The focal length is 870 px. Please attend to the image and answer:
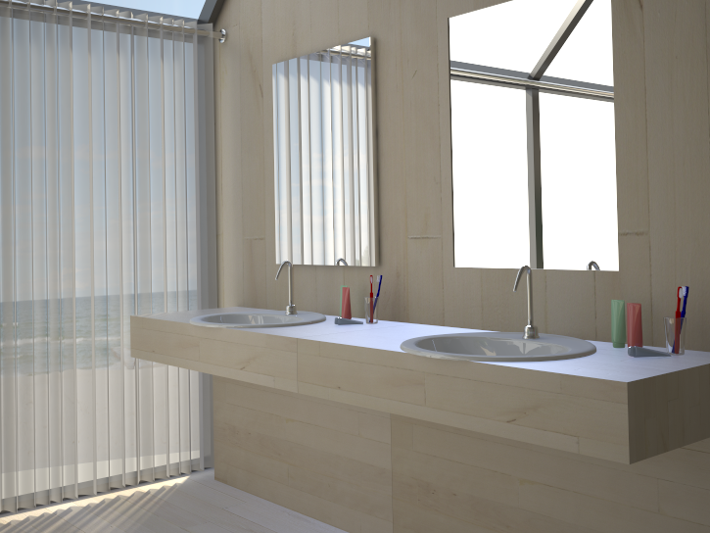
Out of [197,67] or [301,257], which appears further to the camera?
[197,67]

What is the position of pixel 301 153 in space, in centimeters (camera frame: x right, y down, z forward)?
(-22, -47, 360)

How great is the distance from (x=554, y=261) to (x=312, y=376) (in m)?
0.83

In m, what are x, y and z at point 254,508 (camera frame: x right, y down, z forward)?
(-0.41, 0.98, 3.59)

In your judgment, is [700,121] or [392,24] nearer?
[700,121]

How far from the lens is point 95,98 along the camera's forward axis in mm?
3693

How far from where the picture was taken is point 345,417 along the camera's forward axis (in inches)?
129

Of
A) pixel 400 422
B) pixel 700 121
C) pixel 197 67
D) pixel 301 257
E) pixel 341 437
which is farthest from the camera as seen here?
pixel 197 67

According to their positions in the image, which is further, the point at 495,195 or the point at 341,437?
the point at 341,437

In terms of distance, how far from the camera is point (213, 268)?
13.3ft

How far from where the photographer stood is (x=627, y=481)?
92.6 inches

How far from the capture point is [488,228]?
2865 millimetres

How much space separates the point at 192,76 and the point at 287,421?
5.36ft

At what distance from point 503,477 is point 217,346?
1131mm

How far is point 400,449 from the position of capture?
304 cm

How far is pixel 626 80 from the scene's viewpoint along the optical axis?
7.99 feet

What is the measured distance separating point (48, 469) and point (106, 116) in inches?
58.9

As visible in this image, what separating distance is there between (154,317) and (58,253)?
47cm

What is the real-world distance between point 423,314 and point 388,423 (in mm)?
400

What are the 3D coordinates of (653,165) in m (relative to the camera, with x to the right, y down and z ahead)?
(0.83, -0.28, 2.38)

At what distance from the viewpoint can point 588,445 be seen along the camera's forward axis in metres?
1.97

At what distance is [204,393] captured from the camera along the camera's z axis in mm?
4090

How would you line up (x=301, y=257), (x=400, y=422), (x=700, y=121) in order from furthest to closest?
(x=301, y=257) → (x=400, y=422) → (x=700, y=121)
